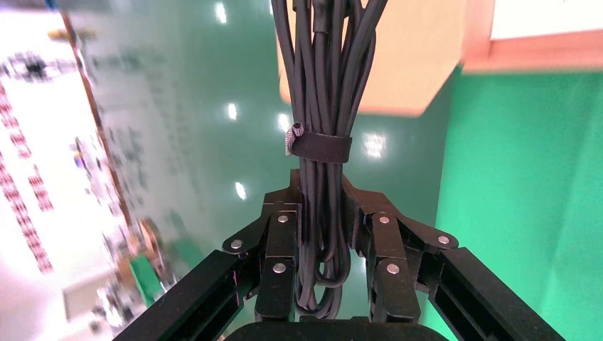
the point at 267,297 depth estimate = 86 mm.
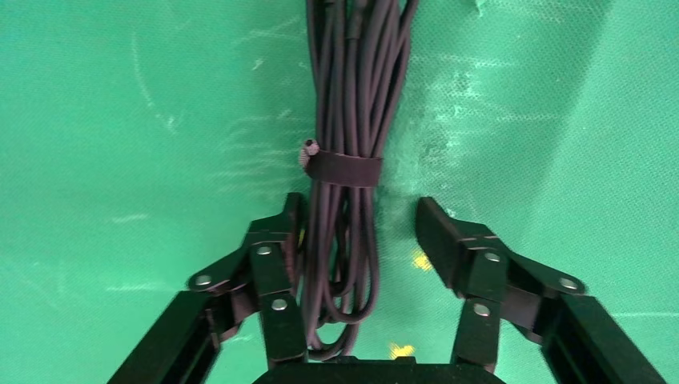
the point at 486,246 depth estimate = 125 mm.
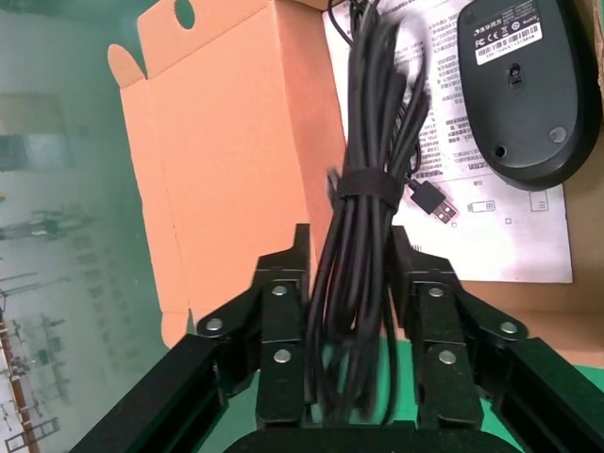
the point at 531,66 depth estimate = 188 mm.
